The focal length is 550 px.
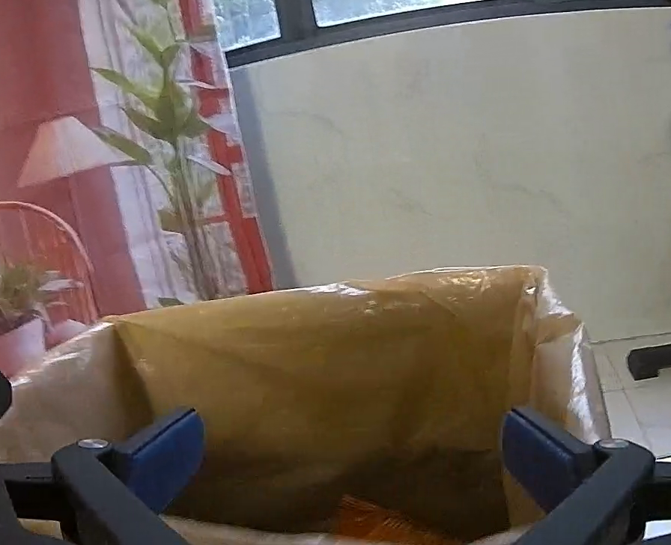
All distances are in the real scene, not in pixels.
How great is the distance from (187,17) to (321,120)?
490mm

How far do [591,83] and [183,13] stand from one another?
1.09 metres

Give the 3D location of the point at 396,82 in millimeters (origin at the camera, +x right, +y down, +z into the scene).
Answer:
(167, -526, 1489)

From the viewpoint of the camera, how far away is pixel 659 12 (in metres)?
1.25

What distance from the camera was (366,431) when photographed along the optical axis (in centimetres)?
33.4

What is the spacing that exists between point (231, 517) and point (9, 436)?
184mm

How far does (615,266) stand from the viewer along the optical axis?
1.50 m

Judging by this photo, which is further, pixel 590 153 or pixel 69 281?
pixel 590 153

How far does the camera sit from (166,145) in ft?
4.11

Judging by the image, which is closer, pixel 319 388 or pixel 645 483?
pixel 645 483

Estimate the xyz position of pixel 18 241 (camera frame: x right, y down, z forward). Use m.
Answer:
(-0.633, -0.063, 0.992)

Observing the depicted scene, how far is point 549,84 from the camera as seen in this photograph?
1.39 metres

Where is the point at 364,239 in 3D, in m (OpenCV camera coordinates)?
(0.084, -0.096, 1.644)

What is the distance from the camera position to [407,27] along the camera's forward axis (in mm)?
1521

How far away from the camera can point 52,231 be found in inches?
41.34

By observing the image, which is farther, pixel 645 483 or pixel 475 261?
pixel 475 261

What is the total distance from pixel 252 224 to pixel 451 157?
577 mm

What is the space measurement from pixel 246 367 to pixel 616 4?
5.144ft

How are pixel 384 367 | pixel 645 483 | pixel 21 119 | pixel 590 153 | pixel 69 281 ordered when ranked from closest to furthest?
pixel 645 483, pixel 384 367, pixel 21 119, pixel 69 281, pixel 590 153

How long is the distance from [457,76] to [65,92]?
3.283ft

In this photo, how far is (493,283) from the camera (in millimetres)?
302

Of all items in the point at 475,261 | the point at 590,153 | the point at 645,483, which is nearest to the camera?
the point at 645,483

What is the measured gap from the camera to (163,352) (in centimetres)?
36.4
